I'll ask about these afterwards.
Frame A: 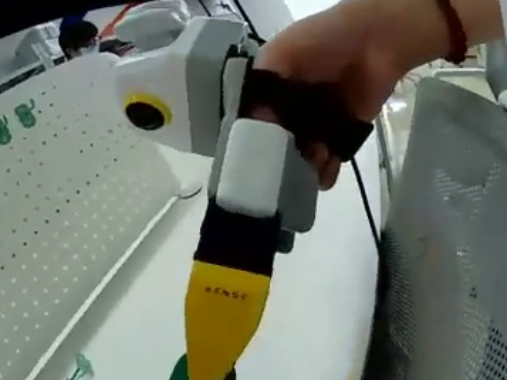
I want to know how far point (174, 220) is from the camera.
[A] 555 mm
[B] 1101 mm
[A]

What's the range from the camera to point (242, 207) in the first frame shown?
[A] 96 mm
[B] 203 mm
[A]

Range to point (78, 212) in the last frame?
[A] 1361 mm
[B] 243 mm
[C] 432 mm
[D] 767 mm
[C]

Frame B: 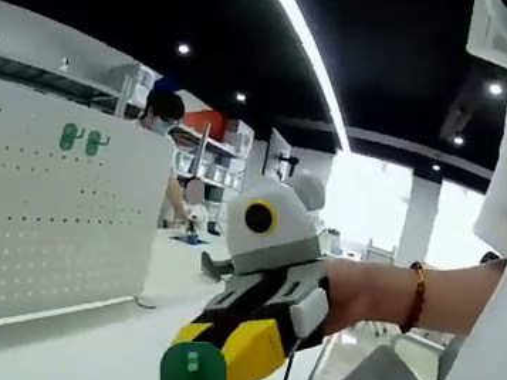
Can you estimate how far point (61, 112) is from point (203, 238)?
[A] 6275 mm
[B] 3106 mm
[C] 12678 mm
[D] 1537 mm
[D]

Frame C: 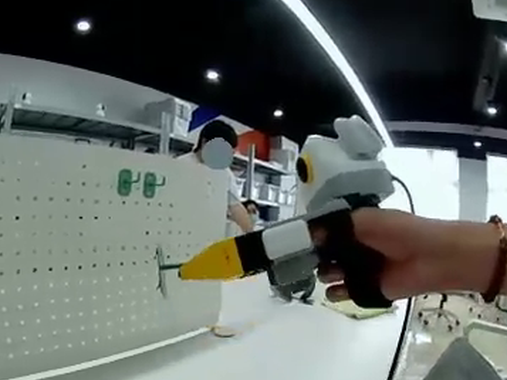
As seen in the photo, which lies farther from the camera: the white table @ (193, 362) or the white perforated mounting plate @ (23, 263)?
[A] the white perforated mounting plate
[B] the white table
[B]

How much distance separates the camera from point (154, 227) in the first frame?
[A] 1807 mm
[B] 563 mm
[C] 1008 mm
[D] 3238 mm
[B]

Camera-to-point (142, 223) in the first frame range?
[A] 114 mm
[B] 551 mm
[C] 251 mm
[B]

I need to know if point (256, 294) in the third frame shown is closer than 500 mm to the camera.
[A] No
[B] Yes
[A]

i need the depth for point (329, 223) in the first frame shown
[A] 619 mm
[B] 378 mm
[B]

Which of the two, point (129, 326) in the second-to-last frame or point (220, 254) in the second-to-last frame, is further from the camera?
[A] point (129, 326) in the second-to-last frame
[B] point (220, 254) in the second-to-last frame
[B]

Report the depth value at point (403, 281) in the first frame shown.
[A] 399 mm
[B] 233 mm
[B]

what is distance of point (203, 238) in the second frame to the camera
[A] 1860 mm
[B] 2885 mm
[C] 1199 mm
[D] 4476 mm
[A]

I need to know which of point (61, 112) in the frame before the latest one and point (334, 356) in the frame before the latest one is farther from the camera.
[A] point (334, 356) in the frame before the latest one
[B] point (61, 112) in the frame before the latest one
[A]

